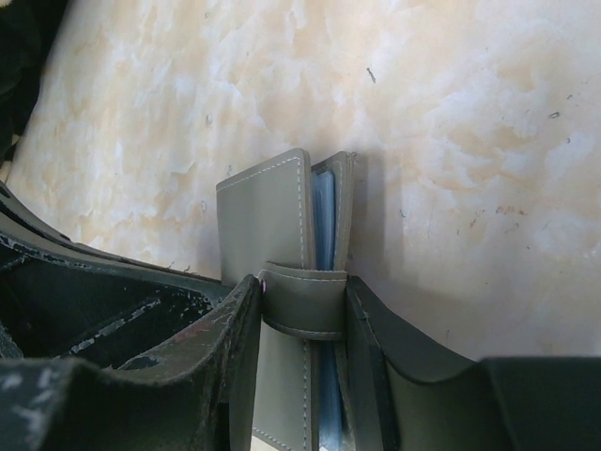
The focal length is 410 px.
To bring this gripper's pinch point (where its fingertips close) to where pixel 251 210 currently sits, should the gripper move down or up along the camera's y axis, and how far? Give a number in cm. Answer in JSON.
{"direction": "up", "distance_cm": 2.7}

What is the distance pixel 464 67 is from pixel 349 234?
0.067 meters

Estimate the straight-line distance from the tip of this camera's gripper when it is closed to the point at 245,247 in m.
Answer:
0.036

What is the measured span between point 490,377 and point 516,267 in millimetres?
88

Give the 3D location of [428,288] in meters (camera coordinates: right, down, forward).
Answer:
(0.042, 0.021, 0.132)

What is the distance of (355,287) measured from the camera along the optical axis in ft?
0.429

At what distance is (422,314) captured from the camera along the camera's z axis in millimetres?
133

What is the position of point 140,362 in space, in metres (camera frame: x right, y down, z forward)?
(-0.030, 0.025, 0.076)

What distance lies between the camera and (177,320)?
164 mm

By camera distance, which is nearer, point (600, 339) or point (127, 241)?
point (600, 339)

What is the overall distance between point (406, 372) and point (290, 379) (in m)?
0.087

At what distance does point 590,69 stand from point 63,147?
415 millimetres

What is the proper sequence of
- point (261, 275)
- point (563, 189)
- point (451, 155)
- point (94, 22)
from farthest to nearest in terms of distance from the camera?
point (94, 22)
point (261, 275)
point (451, 155)
point (563, 189)

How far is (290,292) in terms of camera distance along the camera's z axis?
13.5 centimetres

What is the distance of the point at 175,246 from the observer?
9.48 inches

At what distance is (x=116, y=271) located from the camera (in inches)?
6.15

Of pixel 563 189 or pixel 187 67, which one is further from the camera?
pixel 187 67

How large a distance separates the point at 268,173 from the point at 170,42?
154 mm

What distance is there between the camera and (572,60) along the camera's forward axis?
10.6 centimetres

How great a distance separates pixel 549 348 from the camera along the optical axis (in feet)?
0.349

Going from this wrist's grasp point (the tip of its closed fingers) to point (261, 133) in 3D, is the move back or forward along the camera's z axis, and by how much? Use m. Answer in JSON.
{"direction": "forward", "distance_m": 0.044}

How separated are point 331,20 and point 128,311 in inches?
5.60

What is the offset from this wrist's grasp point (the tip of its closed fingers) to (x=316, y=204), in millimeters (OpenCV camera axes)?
(3, -29, -2)

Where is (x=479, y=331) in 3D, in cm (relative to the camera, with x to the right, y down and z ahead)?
(5.4, 3.2, 12.0)

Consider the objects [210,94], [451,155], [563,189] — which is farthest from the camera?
[210,94]

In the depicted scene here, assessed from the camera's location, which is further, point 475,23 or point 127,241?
point 127,241

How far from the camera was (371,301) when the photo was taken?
4.55 inches
